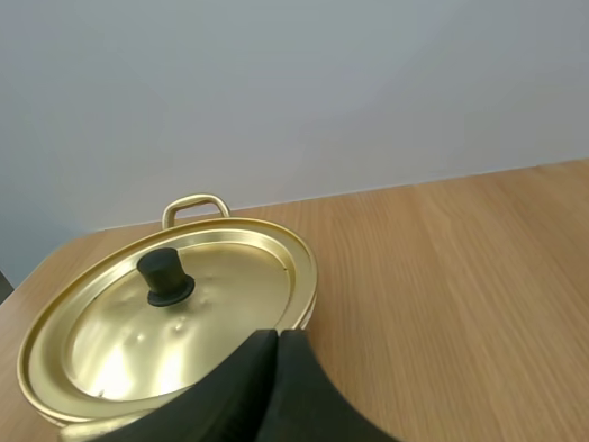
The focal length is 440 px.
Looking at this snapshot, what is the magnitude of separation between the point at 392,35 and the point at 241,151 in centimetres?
19.2

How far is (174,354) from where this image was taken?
0.22 metres

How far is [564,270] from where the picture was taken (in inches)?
12.24

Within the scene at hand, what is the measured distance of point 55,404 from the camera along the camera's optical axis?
20.3 cm

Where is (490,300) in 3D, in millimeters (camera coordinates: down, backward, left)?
(57, -302, -141)

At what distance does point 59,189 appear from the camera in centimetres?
51.7

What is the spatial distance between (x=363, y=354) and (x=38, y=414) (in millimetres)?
225

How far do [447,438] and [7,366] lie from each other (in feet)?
1.11

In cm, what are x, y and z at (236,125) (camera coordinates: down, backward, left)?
(-9.9, -46.3, 5.9)

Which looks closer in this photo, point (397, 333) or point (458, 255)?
point (397, 333)

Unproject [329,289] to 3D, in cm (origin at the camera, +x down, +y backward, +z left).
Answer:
(5.6, -35.3, -2.9)

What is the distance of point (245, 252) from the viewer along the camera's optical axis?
0.30 m

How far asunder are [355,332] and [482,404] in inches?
3.85

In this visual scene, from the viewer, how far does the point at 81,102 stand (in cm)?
46.0

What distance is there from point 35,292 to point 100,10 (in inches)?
10.90

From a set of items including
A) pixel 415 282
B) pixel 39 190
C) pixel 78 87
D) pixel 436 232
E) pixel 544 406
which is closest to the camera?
pixel 544 406

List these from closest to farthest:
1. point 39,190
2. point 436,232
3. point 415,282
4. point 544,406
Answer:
point 544,406
point 415,282
point 436,232
point 39,190

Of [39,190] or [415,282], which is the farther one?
[39,190]

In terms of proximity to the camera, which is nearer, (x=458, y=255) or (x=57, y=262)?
(x=458, y=255)

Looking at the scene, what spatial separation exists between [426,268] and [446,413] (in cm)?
13.7

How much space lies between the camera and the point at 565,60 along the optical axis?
406 mm

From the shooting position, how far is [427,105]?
439mm

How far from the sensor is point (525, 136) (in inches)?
17.66
